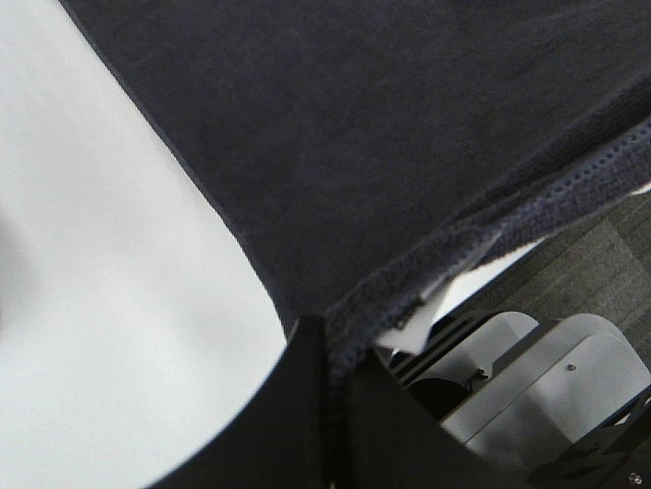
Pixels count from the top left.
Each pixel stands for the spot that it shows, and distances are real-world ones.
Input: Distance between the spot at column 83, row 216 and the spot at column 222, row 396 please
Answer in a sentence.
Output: The 3D distance between the spot at column 83, row 216 and the spot at column 222, row 396 comes to 169 millimeters.
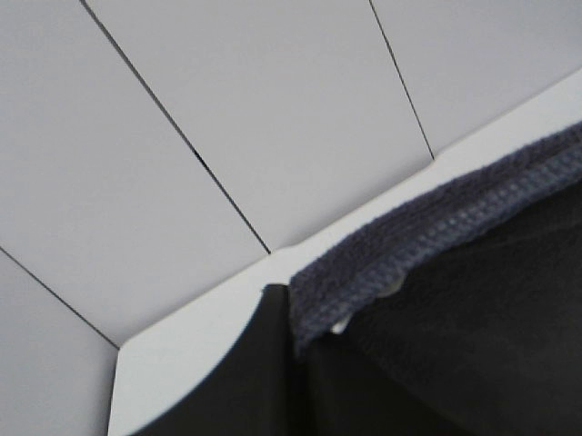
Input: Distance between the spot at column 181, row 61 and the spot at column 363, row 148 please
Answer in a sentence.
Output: The 3D distance between the spot at column 181, row 61 and the spot at column 363, row 148 comes to 307 millimeters.
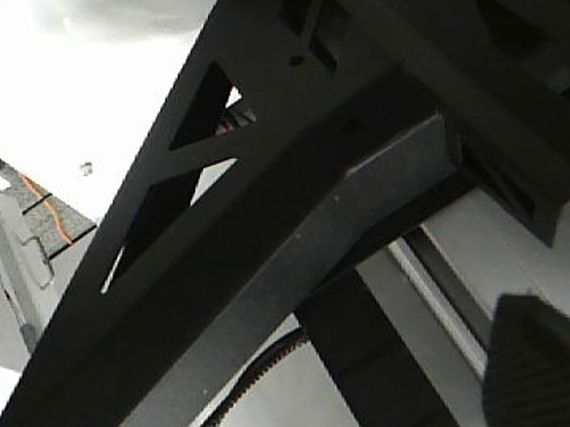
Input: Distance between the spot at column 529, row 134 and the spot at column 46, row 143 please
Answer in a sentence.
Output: The 3D distance between the spot at column 529, row 134 and the spot at column 46, row 143 comes to 286 millimeters.
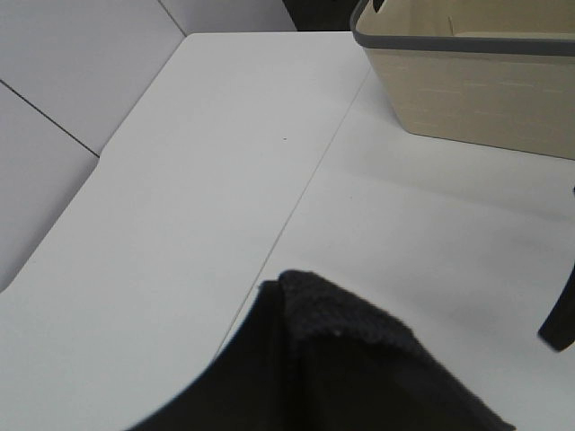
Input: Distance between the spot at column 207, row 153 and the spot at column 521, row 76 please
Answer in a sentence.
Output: The 3D distance between the spot at column 207, row 153 and the spot at column 521, row 76 comes to 586 millimeters.
